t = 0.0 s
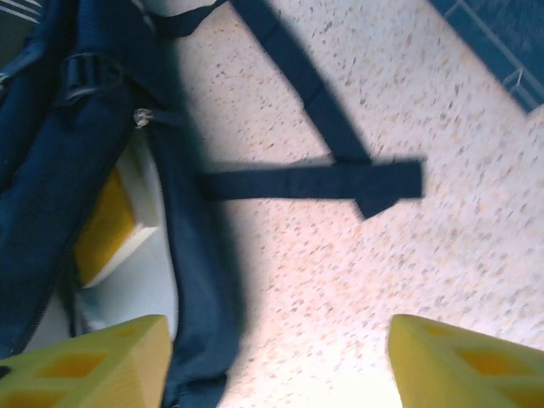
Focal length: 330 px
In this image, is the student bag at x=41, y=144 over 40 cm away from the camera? no
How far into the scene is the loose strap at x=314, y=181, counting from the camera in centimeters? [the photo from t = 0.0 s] 24.0 cm
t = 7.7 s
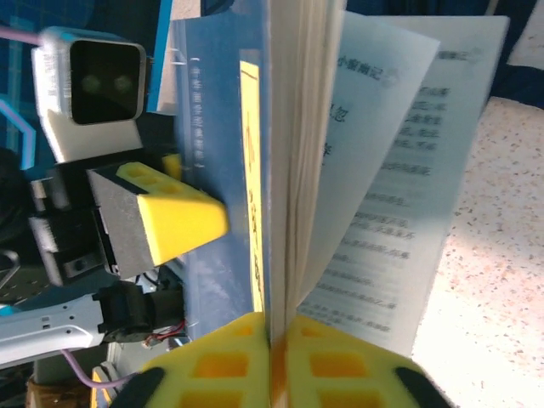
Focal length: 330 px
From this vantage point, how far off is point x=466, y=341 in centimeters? 26.2 cm
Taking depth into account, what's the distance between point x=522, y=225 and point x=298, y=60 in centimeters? 24.9 cm
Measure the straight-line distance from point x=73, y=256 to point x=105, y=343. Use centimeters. 36.0 cm
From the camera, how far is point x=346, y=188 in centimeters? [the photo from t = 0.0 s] 22.5 cm
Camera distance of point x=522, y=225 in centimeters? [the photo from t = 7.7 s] 23.6 cm
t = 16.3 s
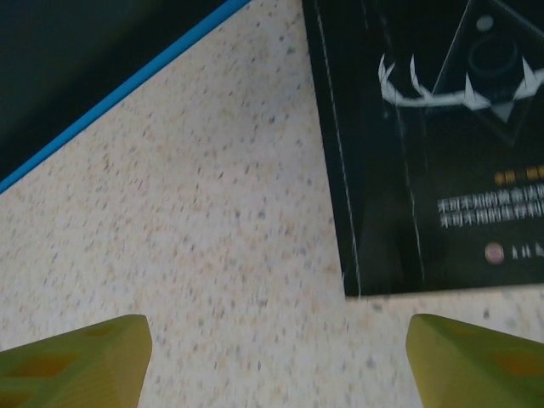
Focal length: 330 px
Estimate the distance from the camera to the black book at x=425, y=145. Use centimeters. 14.2 cm
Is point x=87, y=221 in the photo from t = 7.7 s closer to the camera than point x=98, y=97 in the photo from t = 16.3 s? yes
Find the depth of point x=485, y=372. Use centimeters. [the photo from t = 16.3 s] 6.0 cm
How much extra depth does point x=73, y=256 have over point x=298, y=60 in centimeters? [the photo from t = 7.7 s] 11.9 cm
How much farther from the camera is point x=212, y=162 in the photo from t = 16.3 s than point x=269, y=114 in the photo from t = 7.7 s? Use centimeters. 13.1 cm
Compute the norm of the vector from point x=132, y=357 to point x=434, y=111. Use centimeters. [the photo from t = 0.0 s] 19.3 cm
